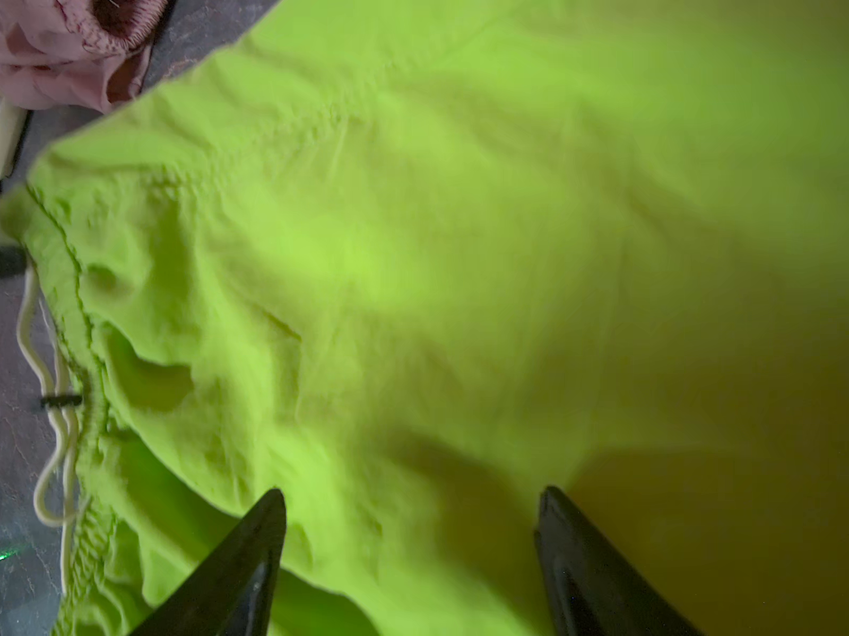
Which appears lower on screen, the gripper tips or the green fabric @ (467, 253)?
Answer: In the image, the gripper tips appear lower than the green fabric @ (467, 253).
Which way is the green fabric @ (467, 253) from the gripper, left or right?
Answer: Right, that's it.
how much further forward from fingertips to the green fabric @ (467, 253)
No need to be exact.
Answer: It's 2 in.
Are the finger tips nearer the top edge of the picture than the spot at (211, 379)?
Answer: No.
